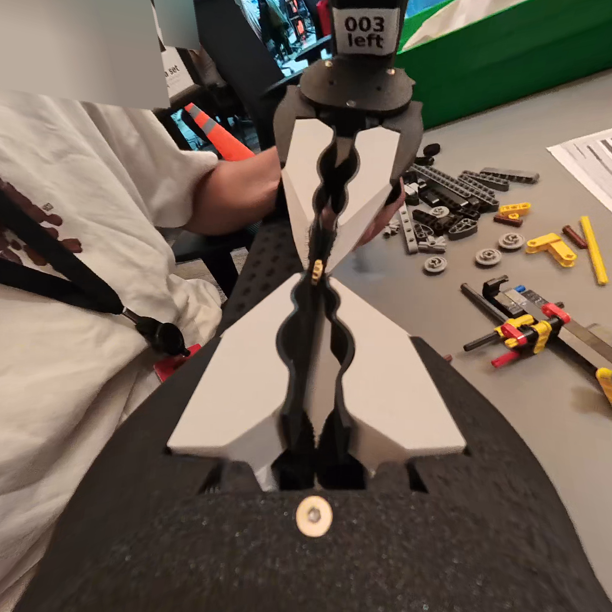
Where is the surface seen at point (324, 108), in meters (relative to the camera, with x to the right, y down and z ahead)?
(0.012, -0.123, 0.188)

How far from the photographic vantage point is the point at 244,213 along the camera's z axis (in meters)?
0.397

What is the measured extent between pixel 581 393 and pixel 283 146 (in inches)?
8.61

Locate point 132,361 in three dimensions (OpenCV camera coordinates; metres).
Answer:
(-0.154, 0.049, 0.273)

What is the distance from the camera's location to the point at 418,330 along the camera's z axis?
0.223m

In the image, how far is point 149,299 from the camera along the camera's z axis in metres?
0.276

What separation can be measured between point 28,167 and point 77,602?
0.922 feet

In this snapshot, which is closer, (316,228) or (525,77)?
(316,228)

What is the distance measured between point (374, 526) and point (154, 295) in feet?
0.917

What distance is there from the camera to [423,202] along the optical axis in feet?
1.063

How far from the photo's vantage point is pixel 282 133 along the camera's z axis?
0.594 ft

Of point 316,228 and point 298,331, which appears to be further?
point 316,228

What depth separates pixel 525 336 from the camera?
0.164 metres

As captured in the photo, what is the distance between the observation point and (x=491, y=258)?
0.762 ft

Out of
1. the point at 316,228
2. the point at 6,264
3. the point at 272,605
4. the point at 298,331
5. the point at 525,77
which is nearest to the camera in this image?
the point at 272,605

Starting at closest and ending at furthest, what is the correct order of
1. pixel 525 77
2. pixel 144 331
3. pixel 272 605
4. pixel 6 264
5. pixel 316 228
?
pixel 272 605
pixel 316 228
pixel 6 264
pixel 144 331
pixel 525 77

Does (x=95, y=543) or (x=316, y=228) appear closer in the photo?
(x=95, y=543)

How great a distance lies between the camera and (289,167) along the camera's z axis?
0.559 ft

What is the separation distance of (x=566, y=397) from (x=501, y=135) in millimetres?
334

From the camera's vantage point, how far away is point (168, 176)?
0.370 metres

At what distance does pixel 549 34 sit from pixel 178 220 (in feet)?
1.634

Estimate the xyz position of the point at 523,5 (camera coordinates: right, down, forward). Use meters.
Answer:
(0.236, -0.325, 0.316)

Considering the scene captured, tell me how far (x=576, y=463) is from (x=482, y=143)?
36.0 centimetres
